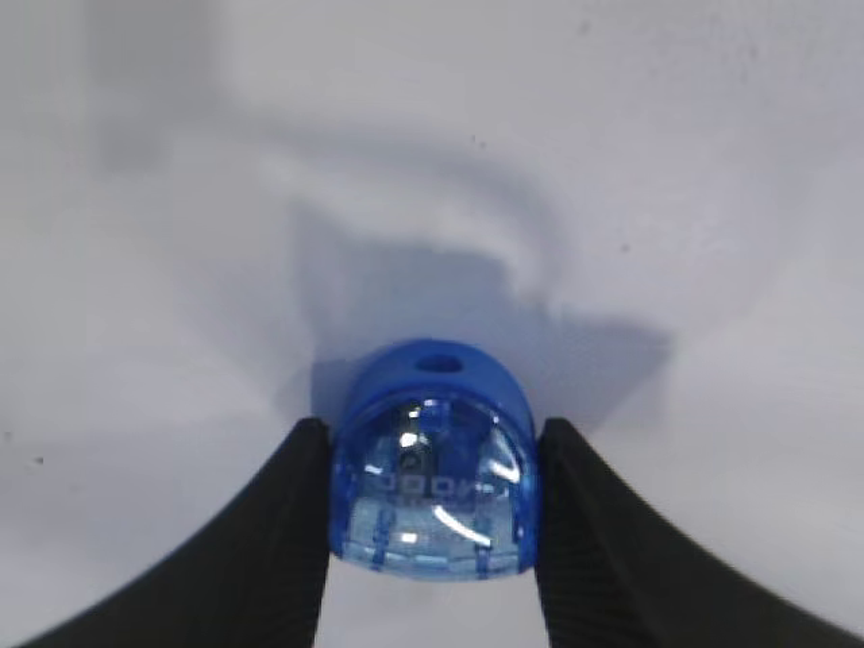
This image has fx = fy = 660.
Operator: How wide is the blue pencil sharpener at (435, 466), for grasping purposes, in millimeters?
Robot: Approximately 32 mm.
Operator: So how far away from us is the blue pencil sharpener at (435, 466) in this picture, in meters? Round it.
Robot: Approximately 0.10 m.
